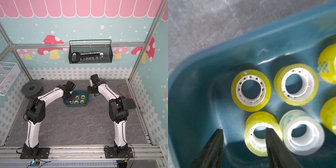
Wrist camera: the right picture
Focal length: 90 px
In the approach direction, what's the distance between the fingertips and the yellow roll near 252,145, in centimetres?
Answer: 1.1 cm
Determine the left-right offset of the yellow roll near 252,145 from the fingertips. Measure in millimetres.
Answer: 13 mm to the right
